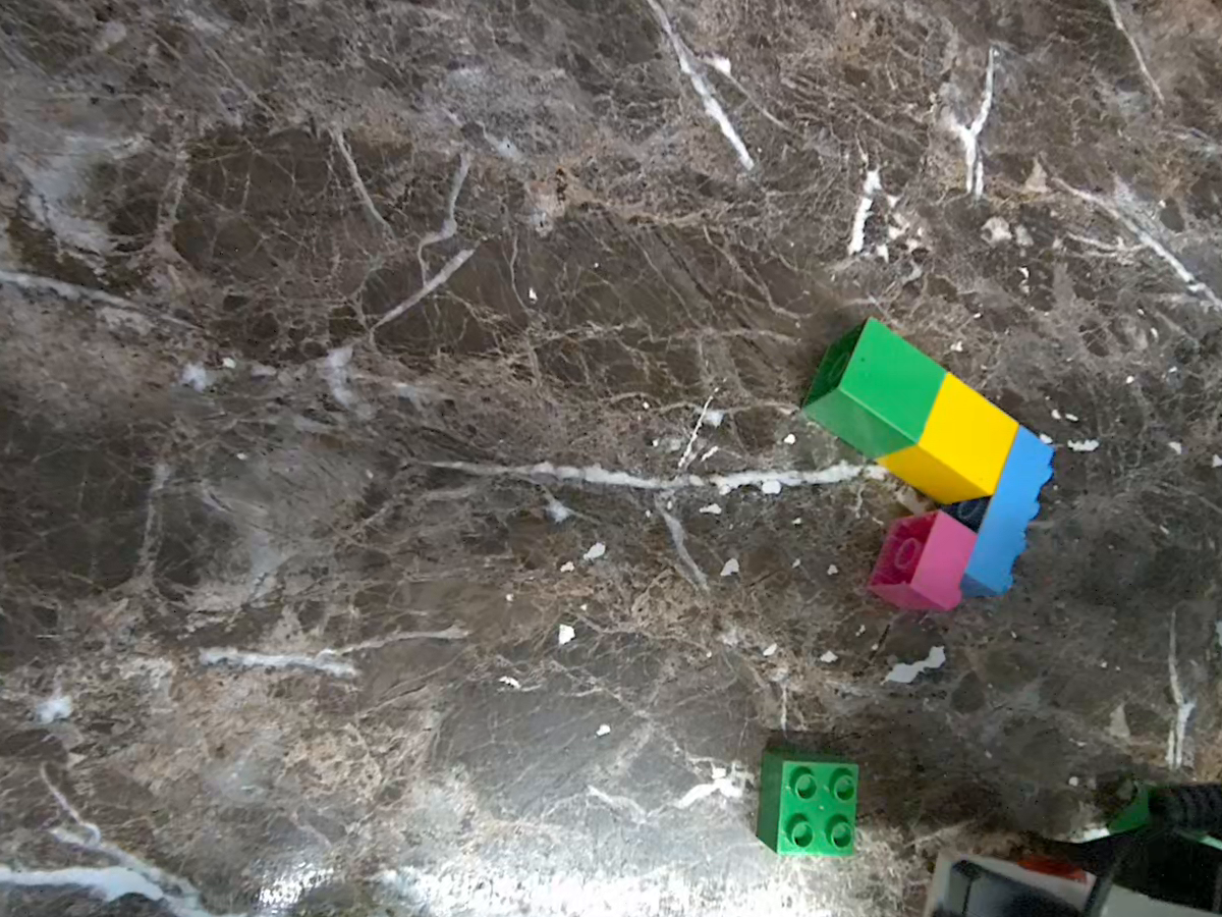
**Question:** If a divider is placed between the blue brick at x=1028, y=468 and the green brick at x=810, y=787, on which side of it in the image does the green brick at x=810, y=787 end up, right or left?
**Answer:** Left

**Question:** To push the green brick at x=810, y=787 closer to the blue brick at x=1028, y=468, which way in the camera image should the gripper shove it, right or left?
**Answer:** Right

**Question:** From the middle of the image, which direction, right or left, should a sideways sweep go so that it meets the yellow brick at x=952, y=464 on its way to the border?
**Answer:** Right

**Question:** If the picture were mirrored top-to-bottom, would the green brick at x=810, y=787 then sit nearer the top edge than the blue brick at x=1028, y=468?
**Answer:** Yes

